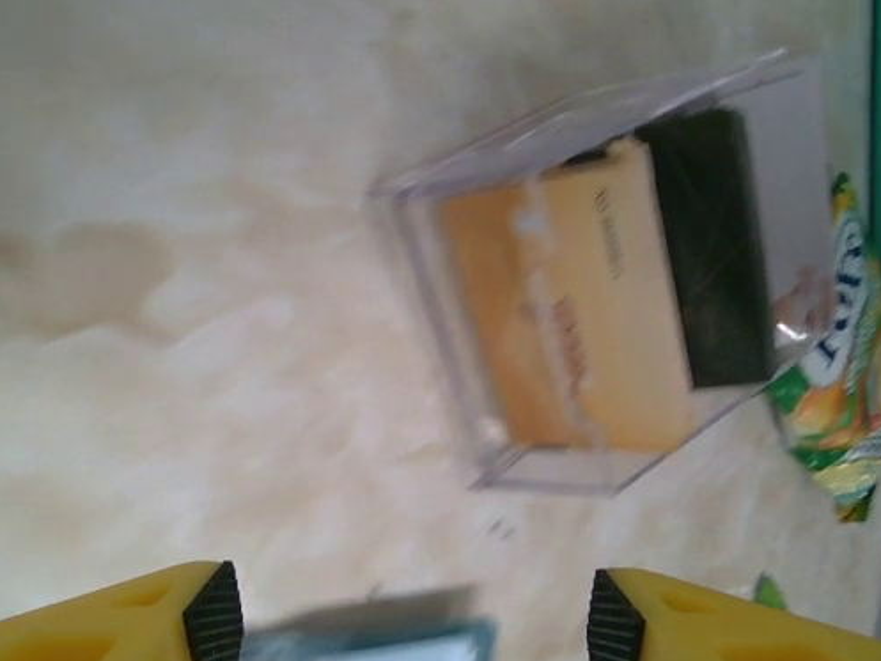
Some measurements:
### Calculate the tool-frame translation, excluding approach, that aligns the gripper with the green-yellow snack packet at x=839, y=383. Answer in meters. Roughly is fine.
0.21m to the right, then 0.10m down.

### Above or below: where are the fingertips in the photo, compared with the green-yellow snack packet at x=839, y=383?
Below.

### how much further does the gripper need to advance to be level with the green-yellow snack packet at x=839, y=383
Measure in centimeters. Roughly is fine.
Roughly 23cm.

